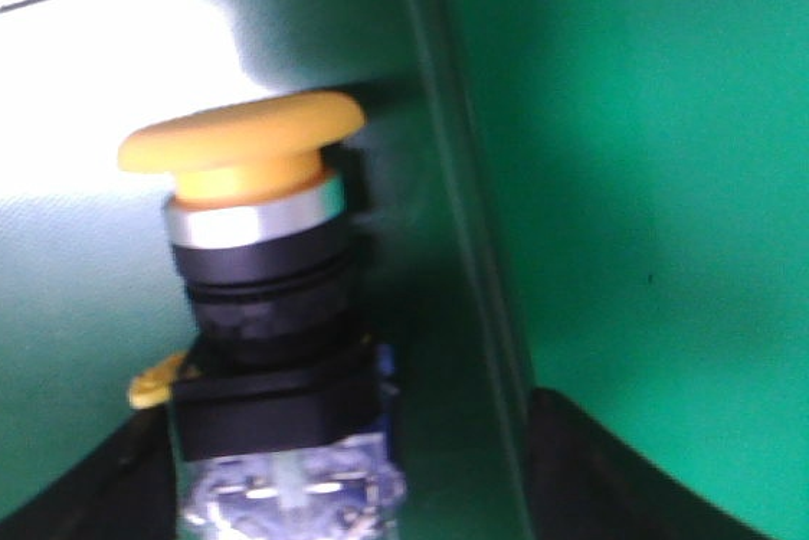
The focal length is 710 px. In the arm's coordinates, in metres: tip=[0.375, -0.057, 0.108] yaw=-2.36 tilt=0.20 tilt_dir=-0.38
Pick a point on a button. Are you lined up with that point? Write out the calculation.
Button: at (262, 349)
Going straight down, the gripper lands at: (362, 450)
Gap right in the image: about -0.015 m
Gap up in the image: about 0.018 m
Image right, in the arm's axes = (cos(yaw), sin(yaw)) = (cos(-2.36), sin(-2.36)) = (-0.710, -0.704)
Image up, in the arm's axes = (-sin(yaw), cos(yaw)) = (0.704, -0.710)
Move = gap right * image right + gap up * image up = -0.015 * (-0.710, -0.704) + 0.018 * (0.704, -0.710) = (0.023, -0.002) m
Target = tip + move = (0.375, -0.057) + (0.023, -0.002) = (0.398, -0.059) m
Length of the move = sqrt(0.023^2 + (-0.002)^2) = 0.023 m
Lined up (within 0.02 m)? 0.023 >= 0.02, so no
